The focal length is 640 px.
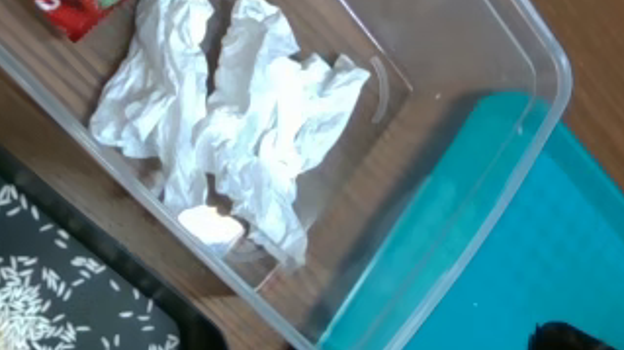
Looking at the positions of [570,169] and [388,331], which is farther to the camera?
[570,169]

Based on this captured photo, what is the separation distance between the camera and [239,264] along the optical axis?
336 millimetres

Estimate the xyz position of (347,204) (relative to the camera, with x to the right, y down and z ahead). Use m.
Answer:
(0.019, 0.016, 0.372)

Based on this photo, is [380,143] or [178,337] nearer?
[178,337]

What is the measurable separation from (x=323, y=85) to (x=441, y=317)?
167 mm

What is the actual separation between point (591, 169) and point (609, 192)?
0.02 meters

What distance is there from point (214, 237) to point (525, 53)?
0.17 metres

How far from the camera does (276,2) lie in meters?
0.34

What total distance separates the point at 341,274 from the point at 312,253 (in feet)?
0.07

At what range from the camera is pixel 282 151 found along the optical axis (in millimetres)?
327

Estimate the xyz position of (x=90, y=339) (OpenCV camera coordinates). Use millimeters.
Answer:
(-106, 78, 299)

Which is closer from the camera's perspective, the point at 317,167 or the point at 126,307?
the point at 126,307

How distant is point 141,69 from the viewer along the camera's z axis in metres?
0.29

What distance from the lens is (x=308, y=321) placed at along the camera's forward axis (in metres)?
0.36

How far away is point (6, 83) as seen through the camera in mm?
274

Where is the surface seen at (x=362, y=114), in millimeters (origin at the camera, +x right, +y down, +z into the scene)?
(28, -35, 374)

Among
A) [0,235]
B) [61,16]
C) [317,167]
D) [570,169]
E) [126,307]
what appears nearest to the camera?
[61,16]

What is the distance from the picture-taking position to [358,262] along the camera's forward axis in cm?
37.4

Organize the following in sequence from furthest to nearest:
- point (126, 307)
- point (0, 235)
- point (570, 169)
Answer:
1. point (570, 169)
2. point (126, 307)
3. point (0, 235)

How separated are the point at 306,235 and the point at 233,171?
51mm

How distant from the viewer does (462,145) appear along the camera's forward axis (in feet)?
1.34

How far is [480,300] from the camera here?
1.383ft

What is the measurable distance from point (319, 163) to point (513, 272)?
0.16 meters
